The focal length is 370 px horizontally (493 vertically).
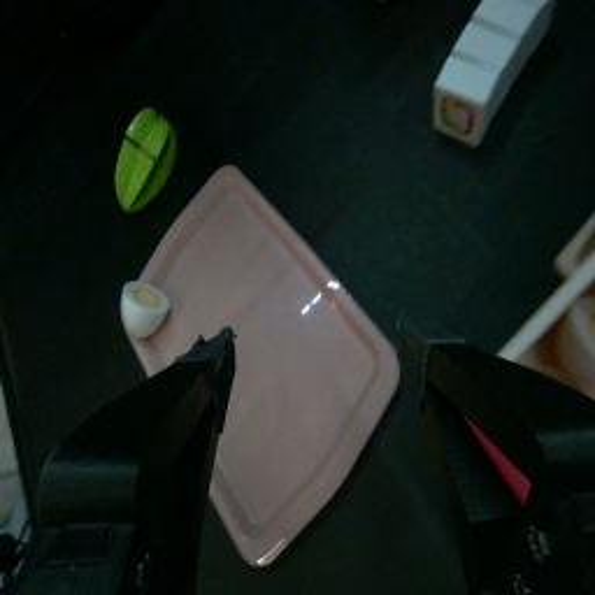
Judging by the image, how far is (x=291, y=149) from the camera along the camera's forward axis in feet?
1.087

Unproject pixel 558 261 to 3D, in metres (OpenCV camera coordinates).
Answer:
(0.164, -0.016, 0.228)

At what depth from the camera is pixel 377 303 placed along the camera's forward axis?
26.5cm

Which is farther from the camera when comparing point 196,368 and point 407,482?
point 407,482

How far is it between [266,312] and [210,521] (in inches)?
4.82

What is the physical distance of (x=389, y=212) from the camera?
281 mm

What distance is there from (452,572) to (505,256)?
0.498 feet

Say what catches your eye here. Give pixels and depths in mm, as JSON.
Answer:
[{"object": "green pepper", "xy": [145, 159], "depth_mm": 351}]

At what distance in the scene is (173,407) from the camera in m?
0.088

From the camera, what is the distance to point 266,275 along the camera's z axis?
0.303 m

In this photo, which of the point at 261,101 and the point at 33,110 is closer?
the point at 261,101

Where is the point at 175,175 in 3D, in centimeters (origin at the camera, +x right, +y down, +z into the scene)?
(-12.8, -9.3, 37.6)

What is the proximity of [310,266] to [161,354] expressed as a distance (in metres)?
0.143

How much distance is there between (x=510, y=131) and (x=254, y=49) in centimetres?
25.8

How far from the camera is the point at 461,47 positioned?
0.825 ft

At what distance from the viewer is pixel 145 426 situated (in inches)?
3.20

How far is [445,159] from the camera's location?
0.911 feet

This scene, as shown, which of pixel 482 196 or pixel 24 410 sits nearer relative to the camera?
pixel 482 196
